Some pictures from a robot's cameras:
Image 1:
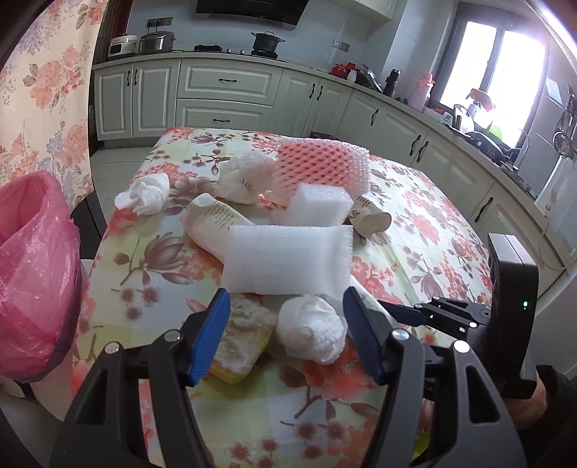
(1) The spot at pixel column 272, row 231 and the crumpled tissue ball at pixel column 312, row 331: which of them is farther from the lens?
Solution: the spot at pixel column 272, row 231
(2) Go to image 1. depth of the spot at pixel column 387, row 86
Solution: approximately 112.9 cm
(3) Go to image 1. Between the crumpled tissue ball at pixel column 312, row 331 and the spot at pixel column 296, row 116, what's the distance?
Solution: approximately 177.4 cm
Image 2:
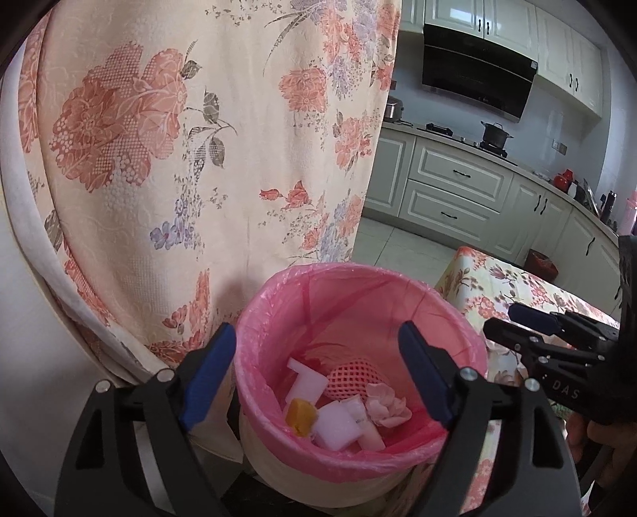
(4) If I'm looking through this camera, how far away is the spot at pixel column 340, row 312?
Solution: approximately 33.8 cm
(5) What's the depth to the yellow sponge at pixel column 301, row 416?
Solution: approximately 25.3 cm
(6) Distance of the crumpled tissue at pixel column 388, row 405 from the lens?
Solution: approximately 29.4 cm
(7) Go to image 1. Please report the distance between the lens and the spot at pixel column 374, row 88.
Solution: approximately 125.9 cm
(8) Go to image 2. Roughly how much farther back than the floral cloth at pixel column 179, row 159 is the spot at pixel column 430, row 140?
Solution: approximately 124.4 cm
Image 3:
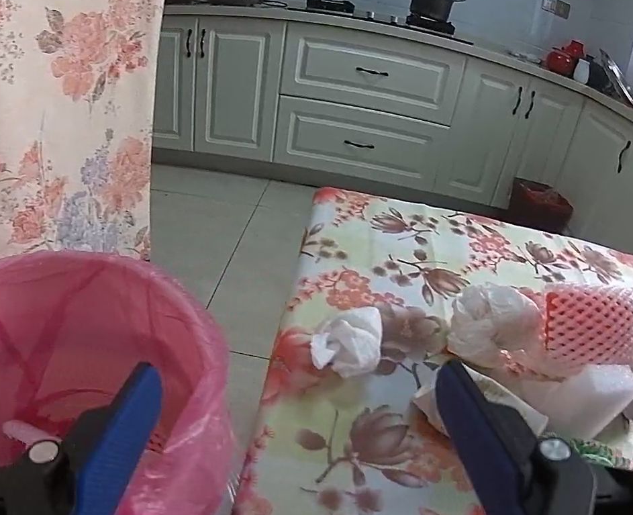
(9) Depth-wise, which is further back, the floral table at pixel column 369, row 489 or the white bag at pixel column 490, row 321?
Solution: the white bag
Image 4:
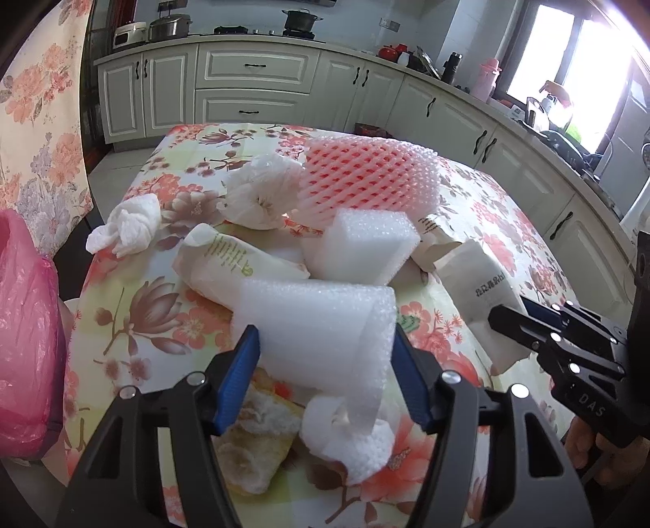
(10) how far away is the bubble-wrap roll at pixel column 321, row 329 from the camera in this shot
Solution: approximately 10.4 cm
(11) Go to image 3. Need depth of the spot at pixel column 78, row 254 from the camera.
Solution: approximately 27.4 cm
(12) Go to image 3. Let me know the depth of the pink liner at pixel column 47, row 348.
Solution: approximately 29.9 cm
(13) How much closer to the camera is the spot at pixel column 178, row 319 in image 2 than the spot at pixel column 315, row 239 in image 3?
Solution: 29.0 cm
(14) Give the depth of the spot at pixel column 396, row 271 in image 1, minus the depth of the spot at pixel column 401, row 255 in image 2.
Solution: -131.3 cm
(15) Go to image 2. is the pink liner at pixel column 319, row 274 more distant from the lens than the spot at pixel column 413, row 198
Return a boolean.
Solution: false
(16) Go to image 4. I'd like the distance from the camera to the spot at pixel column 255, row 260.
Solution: approximately 16.0 cm
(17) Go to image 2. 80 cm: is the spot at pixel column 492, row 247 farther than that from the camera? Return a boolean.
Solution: true
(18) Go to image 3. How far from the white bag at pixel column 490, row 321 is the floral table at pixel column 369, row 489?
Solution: approximately 16.4 cm
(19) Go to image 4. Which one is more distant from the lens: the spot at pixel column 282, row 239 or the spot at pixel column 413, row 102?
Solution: the spot at pixel column 413, row 102
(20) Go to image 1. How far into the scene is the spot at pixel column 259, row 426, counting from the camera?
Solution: approximately 12.3 cm
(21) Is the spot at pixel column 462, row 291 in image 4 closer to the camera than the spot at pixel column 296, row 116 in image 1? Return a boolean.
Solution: true
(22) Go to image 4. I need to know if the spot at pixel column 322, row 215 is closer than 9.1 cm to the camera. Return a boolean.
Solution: false
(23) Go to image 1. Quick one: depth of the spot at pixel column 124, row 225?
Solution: approximately 21.4 cm
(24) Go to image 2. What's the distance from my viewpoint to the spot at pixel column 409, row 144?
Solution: approximately 147.5 cm
